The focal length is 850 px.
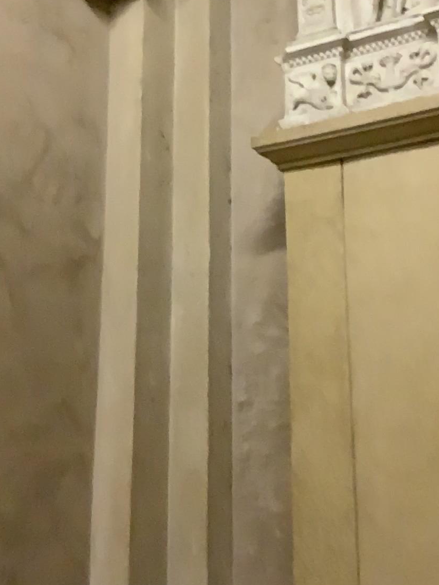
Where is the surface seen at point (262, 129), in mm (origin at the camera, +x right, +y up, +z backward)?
(156, 591, -3044)

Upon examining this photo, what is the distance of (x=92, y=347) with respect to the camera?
10.1 feet

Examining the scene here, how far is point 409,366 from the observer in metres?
2.58

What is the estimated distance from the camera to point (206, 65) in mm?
3329

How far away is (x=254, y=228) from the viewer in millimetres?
3253

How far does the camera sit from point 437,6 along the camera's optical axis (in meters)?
2.70

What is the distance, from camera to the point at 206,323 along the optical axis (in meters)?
3.16

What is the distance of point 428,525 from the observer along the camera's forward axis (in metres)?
2.48

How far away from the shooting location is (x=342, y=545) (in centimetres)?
261

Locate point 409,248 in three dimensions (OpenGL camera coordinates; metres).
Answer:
(0.59, 0.14, -2.62)

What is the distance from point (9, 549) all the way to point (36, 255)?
0.93 m

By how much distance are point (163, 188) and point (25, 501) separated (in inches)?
47.1

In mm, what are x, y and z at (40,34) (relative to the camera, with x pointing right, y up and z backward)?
(-653, 940, -3047)

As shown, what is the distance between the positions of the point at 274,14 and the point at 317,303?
1.33m

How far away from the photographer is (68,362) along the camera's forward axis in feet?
9.91

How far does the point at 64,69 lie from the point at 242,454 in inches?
61.2
